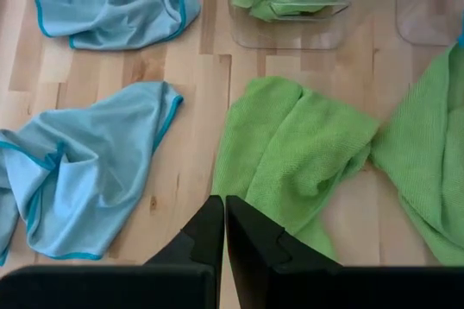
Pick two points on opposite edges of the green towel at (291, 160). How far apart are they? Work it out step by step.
True size ~ 13.8 cm
Edge pixels: (224, 132), (340, 181)
Size in pixels = sqrt((340 - 224)**2 + (181 - 132)**2) = 126 px
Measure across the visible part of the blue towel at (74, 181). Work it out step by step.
True size ~ 18.7 cm
Edge pixels: (52, 110), (98, 258)
Size in pixels = sqrt((98 - 52)**2 + (258 - 110)**2) = 155 px
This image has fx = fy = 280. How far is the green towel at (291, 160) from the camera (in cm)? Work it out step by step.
Depth = focal length * true size / size in pixels = 280 * 13.8 / 126 = 30.7 cm
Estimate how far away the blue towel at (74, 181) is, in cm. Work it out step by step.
Depth = focal length * true size / size in pixels = 280 * 18.7 / 155 = 33.8 cm
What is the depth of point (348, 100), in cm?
34.0
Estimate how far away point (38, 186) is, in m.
0.322
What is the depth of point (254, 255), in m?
0.068
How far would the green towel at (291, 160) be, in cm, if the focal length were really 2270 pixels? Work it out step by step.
Depth = focal length * true size / size in pixels = 2270 * 13.8 / 126 = 248.6 cm
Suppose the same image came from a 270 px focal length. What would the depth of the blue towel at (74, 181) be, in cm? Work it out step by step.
Depth = focal length * true size / size in pixels = 270 * 18.7 / 155 = 32.6 cm
